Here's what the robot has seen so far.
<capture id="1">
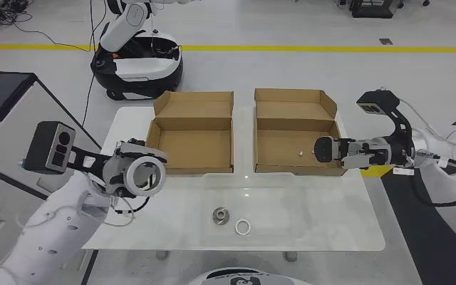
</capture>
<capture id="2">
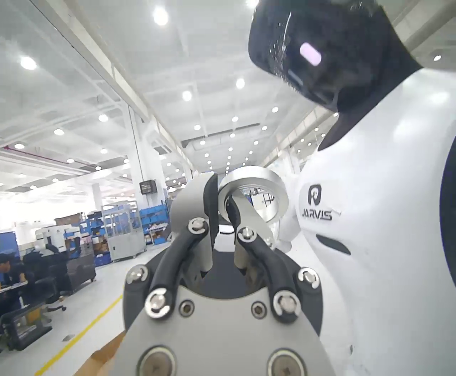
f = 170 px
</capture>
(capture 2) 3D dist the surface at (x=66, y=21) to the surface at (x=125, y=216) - 16.0ft
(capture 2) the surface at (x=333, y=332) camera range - 4.0ft
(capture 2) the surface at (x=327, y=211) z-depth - 0.7ft
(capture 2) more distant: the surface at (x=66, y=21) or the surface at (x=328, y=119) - The surface at (x=328, y=119)
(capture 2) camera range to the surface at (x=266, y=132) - 27.1ft
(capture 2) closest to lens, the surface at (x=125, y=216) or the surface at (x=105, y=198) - The surface at (x=125, y=216)
